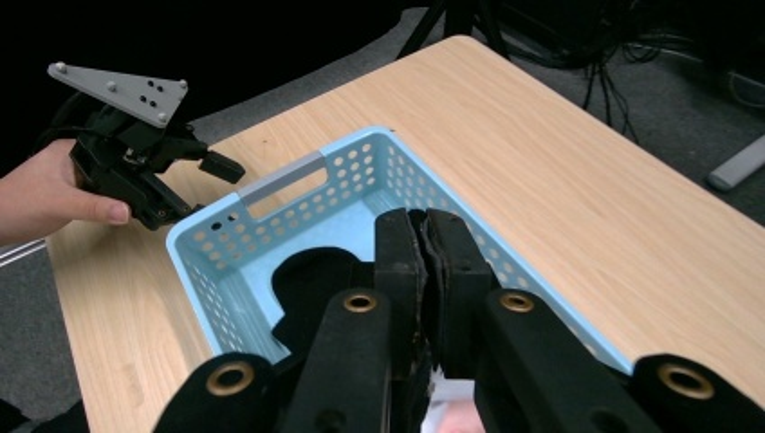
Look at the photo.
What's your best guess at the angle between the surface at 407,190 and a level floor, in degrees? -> 87
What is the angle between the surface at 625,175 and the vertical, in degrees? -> 90
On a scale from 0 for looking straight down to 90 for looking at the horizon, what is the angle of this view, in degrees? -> 34
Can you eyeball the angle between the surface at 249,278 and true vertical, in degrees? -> 87
